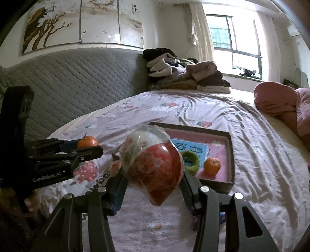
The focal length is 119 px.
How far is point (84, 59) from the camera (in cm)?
67.5
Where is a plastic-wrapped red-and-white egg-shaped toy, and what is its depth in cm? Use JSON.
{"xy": [152, 165], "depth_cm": 8.2}
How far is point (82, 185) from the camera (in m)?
0.240
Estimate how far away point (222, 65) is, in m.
2.450
